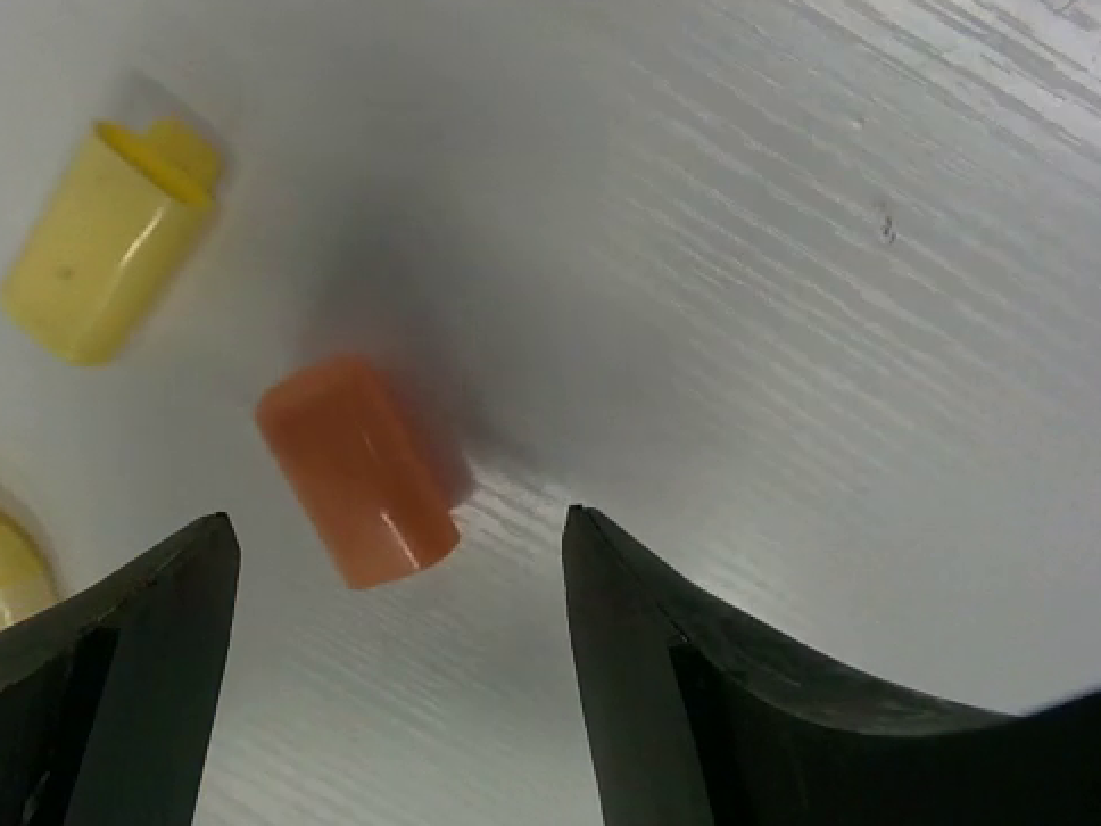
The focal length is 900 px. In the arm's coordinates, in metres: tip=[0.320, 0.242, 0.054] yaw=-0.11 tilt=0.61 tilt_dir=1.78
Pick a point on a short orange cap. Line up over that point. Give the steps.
Short orange cap: pixel (346, 447)
Where the gripper would land: (411, 508)
Error right in the picture ≈ -0.011 m
Error up in the picture ≈ 0.011 m
Picture right, in the arm's axes = (cos(yaw), sin(yaw)) = (cos(-0.11), sin(-0.11)) = (0.994, -0.110)
Picture up, in the arm's axes = (-sin(yaw), cos(yaw)) = (0.110, 0.994)
Move = error right * picture right + error up * picture up = -0.011 * (0.994, -0.110) + 0.011 * (0.110, 0.994) = (-0.010, 0.012) m
Target = tip + move = (0.320, 0.242) + (-0.010, 0.012) = (0.310, 0.254) m
Distance to move = sqrt((-0.010)^2 + 0.012^2) = 0.016 m
Already lined up (within 0.02 m)? 0.016 < 0.02, so yes
